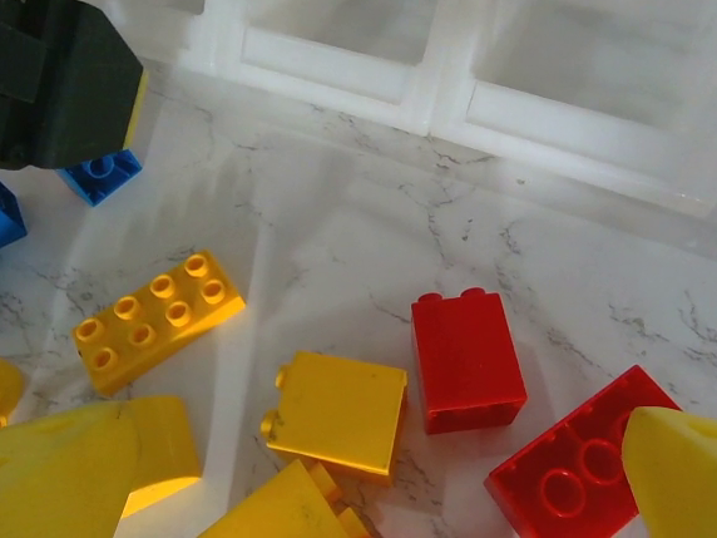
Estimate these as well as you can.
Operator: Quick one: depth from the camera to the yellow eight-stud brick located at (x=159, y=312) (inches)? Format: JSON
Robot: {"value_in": 7.9}
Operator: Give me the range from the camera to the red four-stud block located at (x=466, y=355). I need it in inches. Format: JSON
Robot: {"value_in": 6.4}
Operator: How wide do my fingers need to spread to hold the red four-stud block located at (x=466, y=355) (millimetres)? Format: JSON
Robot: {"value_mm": 32}
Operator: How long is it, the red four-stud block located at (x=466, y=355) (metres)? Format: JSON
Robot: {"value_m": 0.047}
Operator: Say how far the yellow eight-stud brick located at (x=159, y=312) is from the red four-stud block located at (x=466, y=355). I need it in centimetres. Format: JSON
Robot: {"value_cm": 12.5}
